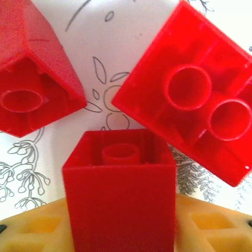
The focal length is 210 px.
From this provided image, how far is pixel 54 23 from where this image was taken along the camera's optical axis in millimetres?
74

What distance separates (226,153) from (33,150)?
7.7 centimetres

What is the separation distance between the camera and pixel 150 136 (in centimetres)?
7.8

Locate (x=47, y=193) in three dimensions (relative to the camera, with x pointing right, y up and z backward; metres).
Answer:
(-0.038, -0.032, -0.096)

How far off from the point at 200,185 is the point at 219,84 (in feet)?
0.161

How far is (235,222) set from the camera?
0.209ft

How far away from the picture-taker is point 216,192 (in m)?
0.093

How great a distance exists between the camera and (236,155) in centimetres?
6.5

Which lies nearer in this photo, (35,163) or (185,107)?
(185,107)

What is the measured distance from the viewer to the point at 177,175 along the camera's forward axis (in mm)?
91

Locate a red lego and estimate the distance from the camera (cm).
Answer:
(120, 199), 5.6 cm

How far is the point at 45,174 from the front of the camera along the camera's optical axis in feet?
0.305

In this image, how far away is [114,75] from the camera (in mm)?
78

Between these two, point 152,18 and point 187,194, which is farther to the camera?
point 187,194

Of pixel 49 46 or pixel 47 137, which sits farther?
pixel 47 137

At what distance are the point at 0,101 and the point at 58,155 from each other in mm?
36

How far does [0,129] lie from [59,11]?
0.155 ft

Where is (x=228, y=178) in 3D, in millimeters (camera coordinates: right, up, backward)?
(32, -17, -65)
